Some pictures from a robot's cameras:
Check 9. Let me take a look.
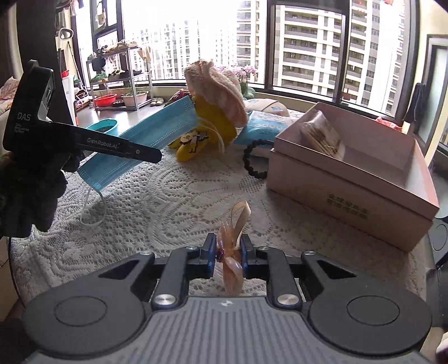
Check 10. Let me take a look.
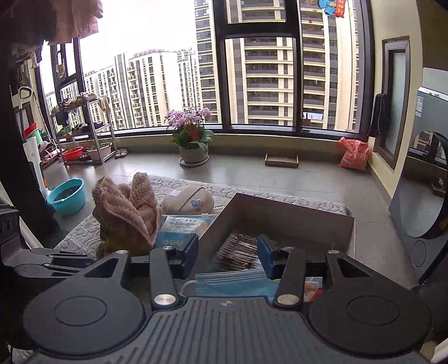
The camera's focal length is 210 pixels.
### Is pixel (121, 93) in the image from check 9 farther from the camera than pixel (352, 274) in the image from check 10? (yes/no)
Yes.

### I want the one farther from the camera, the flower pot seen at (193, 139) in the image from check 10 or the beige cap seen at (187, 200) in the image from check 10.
The flower pot.

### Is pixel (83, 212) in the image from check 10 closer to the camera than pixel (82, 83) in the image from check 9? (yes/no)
Yes.

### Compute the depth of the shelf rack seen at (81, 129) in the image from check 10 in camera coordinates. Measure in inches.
76.3 in.

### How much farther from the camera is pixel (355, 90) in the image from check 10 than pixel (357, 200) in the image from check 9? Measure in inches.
52.2 in.

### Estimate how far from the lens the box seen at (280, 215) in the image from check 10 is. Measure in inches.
12.6 in.

